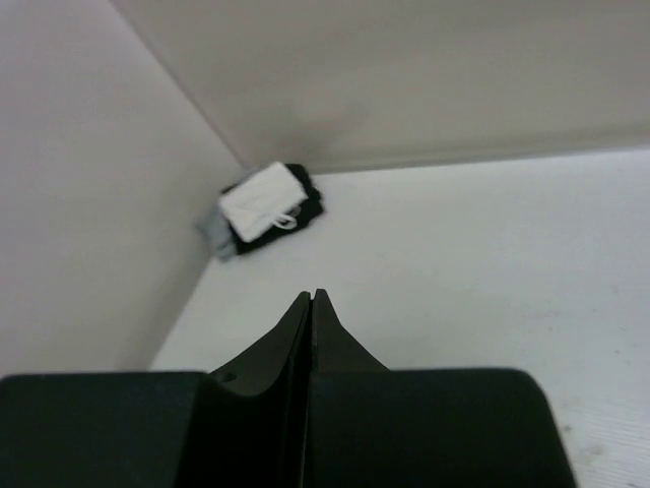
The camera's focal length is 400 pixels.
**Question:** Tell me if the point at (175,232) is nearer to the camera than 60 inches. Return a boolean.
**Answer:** True

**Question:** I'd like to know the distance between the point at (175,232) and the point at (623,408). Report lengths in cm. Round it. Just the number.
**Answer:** 86

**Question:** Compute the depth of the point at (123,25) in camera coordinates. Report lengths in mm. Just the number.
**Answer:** 793

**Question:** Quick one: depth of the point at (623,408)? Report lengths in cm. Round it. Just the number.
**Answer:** 43

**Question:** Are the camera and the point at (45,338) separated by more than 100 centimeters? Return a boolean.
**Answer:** False

